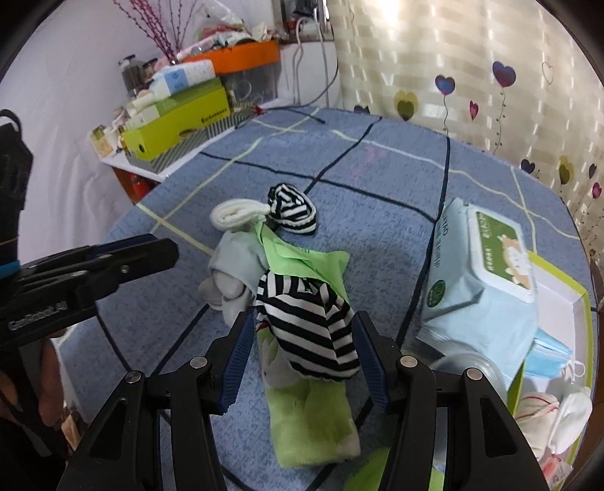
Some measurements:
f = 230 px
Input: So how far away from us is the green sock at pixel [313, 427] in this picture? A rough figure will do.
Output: 112 millimetres
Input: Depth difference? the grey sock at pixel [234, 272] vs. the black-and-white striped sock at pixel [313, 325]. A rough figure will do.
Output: 51 millimetres
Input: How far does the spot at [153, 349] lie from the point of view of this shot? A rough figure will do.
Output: 178 millimetres
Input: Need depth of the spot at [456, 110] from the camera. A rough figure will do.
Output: 352 millimetres
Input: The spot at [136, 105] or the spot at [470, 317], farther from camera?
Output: the spot at [136, 105]
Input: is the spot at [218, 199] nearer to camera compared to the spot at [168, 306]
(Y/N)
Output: N
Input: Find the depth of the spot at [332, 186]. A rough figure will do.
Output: 289 millimetres
